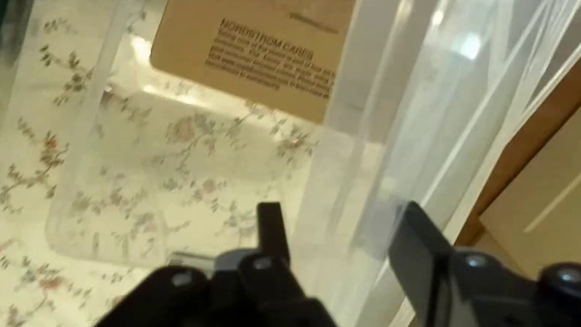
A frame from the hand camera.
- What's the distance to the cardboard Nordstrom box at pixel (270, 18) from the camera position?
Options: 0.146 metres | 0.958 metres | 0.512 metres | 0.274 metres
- 0.512 metres
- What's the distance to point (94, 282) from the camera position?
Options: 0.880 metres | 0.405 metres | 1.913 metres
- 0.880 metres
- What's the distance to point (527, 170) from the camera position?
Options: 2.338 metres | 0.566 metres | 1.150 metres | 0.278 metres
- 2.338 metres
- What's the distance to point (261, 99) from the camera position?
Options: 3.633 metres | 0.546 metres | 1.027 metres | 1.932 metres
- 0.546 metres
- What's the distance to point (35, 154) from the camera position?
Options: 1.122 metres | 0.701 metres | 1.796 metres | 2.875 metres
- 0.701 metres
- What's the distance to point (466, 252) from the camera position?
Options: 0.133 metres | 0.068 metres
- 0.133 metres
